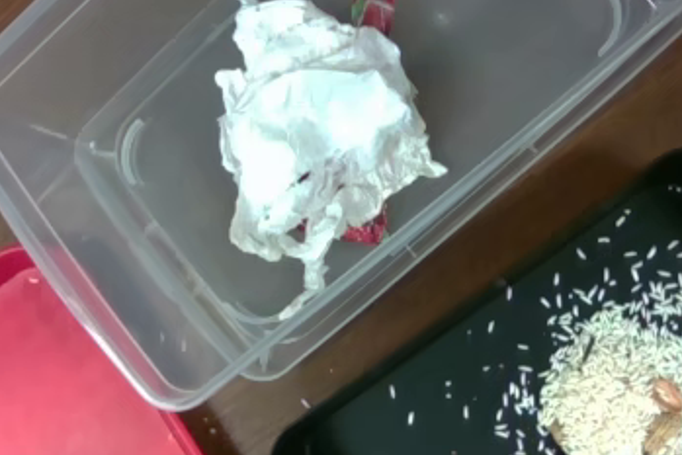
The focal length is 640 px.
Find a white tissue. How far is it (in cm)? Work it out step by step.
Position in the image: (321, 122)
Endpoints: (228, 169), (412, 99)
Apparent span = √((412 - 228)² + (169 - 99)²) = 197 px
Real span ≈ 10.0 cm
Distance = focal length × real span / apparent span = 640 × 10.0 / 197 = 32.5 cm
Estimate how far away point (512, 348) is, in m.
0.340
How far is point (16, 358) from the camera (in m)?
0.384
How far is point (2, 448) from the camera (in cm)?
38.3
